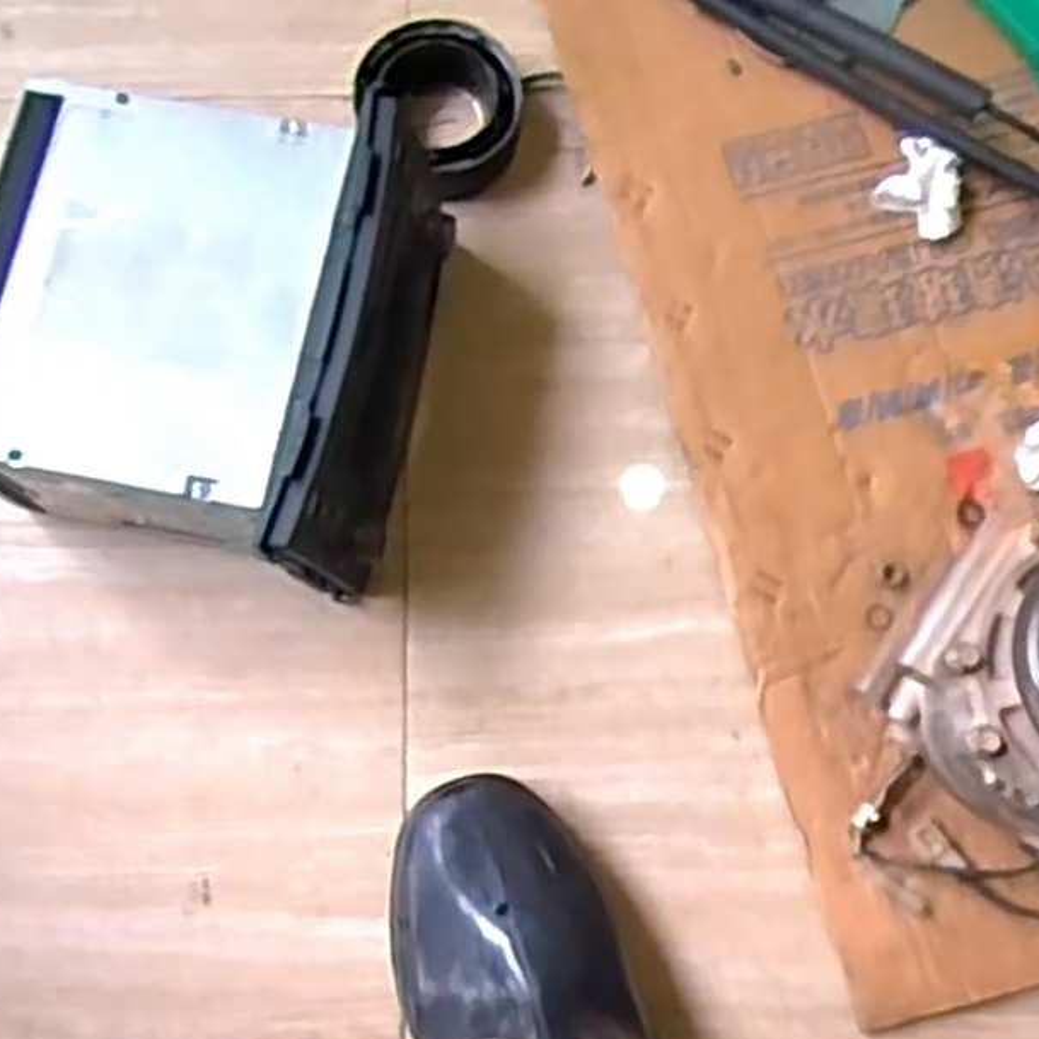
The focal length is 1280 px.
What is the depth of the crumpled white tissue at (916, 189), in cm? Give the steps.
Opposite edges: (879, 182), (959, 228)
Real size ≈ 4.7 cm
Size in pixels = √((959 − 879)² + (228 − 182)²) = 92 px
Distance from the camera = focal length × real size / size in pixels = 1280 × 4.7 / 92 = 65.4 cm
